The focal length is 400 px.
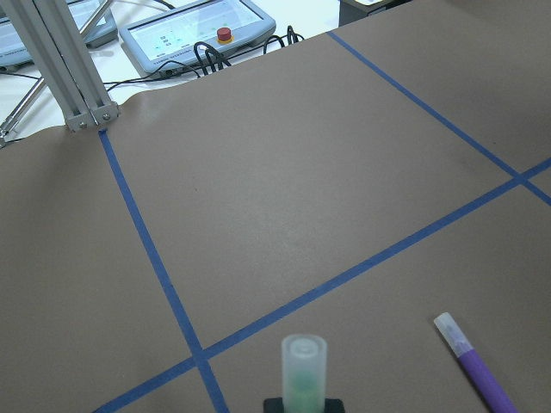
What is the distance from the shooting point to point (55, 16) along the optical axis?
0.450 metres

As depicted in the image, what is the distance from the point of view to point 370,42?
650 millimetres

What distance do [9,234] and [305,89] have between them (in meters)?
0.422

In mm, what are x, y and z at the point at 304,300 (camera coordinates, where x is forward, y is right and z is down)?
(381, 27, 88)

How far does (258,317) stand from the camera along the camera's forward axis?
373 millimetres

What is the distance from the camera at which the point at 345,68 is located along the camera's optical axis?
60.9 centimetres

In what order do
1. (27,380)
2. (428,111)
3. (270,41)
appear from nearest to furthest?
(27,380)
(428,111)
(270,41)

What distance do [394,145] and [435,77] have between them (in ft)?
0.535

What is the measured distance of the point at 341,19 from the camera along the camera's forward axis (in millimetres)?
851

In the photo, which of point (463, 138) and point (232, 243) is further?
point (463, 138)

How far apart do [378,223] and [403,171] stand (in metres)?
0.084

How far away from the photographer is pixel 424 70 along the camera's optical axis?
594 mm

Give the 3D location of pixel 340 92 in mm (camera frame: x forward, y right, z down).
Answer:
(574, 93, -166)

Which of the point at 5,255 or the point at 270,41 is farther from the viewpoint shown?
the point at 270,41

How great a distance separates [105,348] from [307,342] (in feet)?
0.947

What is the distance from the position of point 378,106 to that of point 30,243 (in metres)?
0.464

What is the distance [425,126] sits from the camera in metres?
0.520

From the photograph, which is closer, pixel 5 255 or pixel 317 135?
pixel 5 255

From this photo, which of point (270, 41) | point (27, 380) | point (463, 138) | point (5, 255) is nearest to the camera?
point (27, 380)

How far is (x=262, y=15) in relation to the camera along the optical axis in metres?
0.882

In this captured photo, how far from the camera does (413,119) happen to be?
529 millimetres

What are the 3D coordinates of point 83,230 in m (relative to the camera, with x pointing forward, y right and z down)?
(0.450, -0.216, 0.025)

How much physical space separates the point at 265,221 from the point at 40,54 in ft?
1.079
